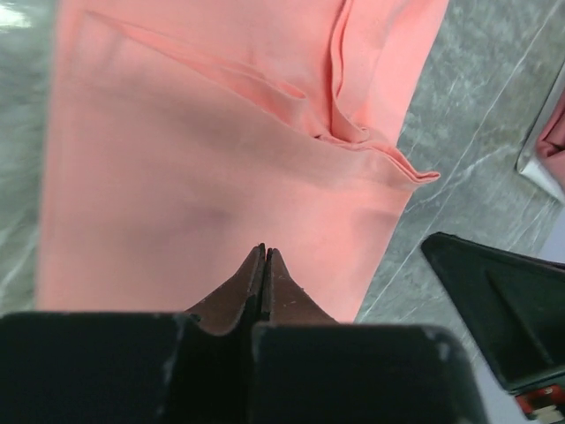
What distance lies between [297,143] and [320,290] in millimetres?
130

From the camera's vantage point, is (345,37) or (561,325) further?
(345,37)

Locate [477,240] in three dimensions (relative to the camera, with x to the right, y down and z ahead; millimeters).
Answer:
(254, 34, 445)

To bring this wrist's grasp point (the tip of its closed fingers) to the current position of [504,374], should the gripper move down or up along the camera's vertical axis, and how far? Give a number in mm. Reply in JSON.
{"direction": "down", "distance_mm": 61}

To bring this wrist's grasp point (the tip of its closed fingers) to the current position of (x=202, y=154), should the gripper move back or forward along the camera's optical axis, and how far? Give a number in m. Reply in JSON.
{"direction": "forward", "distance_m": 0.040}

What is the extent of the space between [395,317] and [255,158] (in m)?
0.281

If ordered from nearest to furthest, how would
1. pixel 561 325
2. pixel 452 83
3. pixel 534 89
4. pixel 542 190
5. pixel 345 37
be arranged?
pixel 561 325 < pixel 345 37 < pixel 452 83 < pixel 534 89 < pixel 542 190

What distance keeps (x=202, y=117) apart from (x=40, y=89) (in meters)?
0.071

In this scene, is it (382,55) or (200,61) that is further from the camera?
(382,55)

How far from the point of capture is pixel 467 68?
30.9cm

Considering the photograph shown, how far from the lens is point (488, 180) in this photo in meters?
0.406

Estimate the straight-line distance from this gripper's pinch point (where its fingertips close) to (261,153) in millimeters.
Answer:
78

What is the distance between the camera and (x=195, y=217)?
202 mm

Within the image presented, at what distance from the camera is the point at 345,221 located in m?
0.266

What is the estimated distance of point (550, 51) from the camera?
0.381m

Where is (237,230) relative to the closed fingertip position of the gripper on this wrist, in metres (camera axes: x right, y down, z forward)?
(-0.022, -0.007, 0.070)

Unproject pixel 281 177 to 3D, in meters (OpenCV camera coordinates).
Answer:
(0.000, -0.024, 0.220)

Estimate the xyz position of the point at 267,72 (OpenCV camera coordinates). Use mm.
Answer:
(-7, -78, 191)

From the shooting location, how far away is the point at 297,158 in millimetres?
216

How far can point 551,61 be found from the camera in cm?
39.0

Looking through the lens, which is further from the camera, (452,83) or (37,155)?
(452,83)

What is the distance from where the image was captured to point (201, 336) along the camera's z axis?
0.135ft

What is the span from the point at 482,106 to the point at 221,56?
28.7 centimetres

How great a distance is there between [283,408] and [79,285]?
19.0 centimetres

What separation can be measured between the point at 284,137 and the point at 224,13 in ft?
0.233

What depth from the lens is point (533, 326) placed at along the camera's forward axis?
0.166m

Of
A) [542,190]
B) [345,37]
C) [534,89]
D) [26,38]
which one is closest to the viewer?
[26,38]
